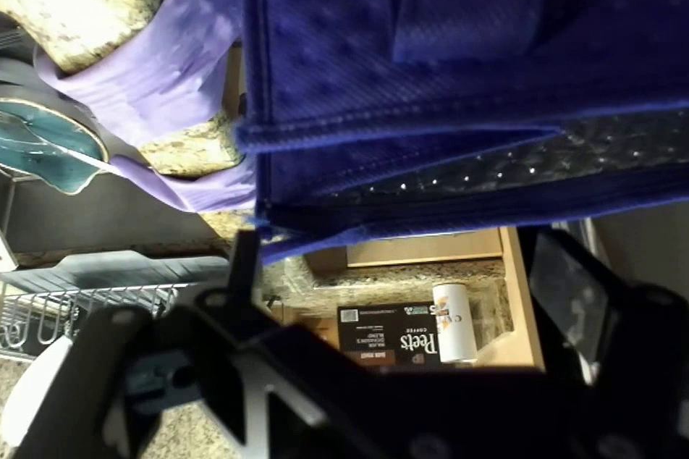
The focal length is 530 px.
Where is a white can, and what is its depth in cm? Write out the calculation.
Pixel: (452, 321)
Edge pixels: (437, 325), (472, 320)
Size in pixels = √((472 - 437)² + (325 - 320)²) = 35 px
True size ≈ 6.9 cm
Depth = focal length · true size / size in pixels = 530 · 6.9 / 35 = 104.5 cm
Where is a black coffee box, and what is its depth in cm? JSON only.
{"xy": [390, 337], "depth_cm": 118.2}
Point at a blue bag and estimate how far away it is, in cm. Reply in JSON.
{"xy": [328, 53], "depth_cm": 15.4}
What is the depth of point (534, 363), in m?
0.907
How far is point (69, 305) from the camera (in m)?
0.853
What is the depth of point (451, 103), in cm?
15.0
